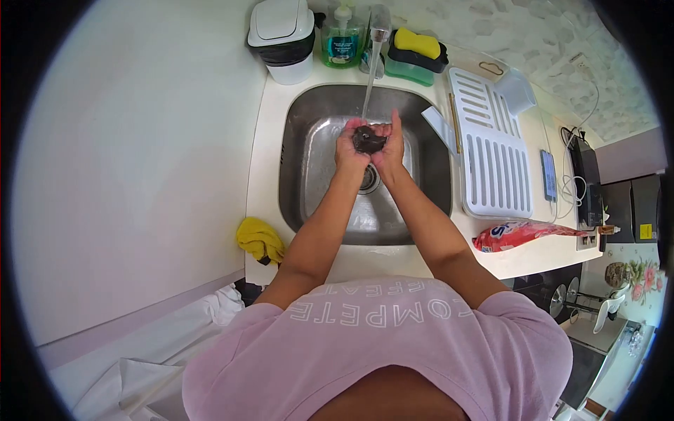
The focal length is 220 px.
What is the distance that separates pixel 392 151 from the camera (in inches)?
15.45

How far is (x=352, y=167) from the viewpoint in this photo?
0.386m

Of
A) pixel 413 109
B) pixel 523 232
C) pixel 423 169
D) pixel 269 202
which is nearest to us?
pixel 523 232

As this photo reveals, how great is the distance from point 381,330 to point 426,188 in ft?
1.657

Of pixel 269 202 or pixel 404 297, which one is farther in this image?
pixel 269 202

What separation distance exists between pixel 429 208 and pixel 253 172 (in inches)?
14.02

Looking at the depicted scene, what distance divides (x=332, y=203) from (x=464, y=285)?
9.63 inches

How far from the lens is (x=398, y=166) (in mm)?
393

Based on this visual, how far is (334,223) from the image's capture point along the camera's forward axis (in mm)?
367

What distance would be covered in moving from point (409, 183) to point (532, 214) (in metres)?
0.367

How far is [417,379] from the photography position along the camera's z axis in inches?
4.65

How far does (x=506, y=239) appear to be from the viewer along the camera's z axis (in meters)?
0.324

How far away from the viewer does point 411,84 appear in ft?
1.496

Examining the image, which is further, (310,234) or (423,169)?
(423,169)

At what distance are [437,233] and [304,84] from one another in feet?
1.423

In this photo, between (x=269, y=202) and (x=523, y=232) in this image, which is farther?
(x=269, y=202)

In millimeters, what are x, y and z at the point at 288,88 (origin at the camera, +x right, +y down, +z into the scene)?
(-127, -316, 426)

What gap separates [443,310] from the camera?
18.6 centimetres

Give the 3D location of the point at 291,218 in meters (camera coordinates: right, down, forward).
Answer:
(-0.144, -0.012, 0.597)

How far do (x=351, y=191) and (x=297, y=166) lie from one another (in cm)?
29.1

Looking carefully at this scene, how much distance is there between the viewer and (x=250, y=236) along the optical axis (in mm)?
371

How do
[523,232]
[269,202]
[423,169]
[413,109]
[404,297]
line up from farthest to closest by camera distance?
[423,169] > [413,109] > [269,202] > [523,232] > [404,297]

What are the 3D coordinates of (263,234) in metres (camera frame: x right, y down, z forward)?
(-0.145, 0.023, 0.375)
